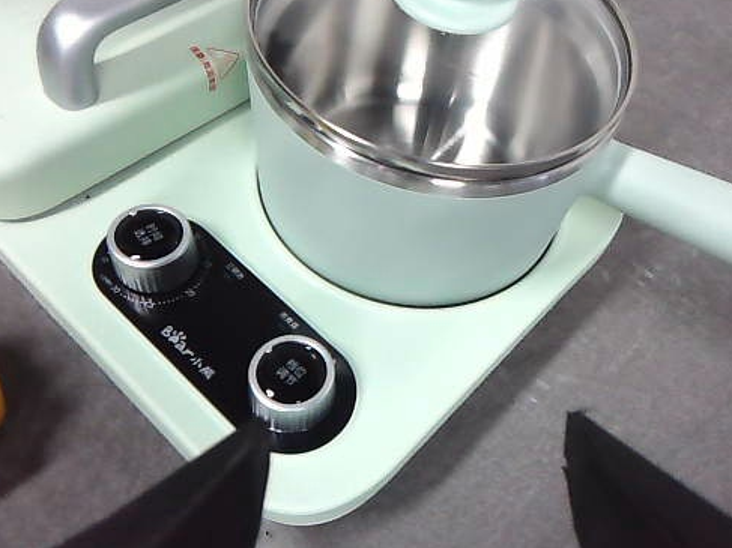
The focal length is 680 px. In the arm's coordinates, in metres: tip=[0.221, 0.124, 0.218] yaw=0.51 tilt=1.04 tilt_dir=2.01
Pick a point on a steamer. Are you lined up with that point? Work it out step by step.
Steamer: at (420, 204)
Spot straight below the gripper: below the picture
Gap right in the picture ≈ 0.008 m
Gap up in the picture ≈ 0.117 m
Picture right, in the arm's axes = (cos(yaw), sin(yaw)) = (cos(0.51), sin(0.51)) = (0.873, 0.488)
Picture up, in the arm's axes = (-sin(yaw), cos(yaw)) = (-0.488, 0.873)
Move = gap right · picture right + gap up · picture up = 0.008 · (0.873, 0.488) + 0.117 · (-0.488, 0.873) = (-0.050, 0.106) m
Goal = tip + move = (0.221, 0.124) + (-0.050, 0.106) = (0.171, 0.230) m
Length of the move = √((-0.050)² + 0.106²) = 0.117 m
Lined up (within 0.02 m)? 0.117 ≥ 0.02, so no
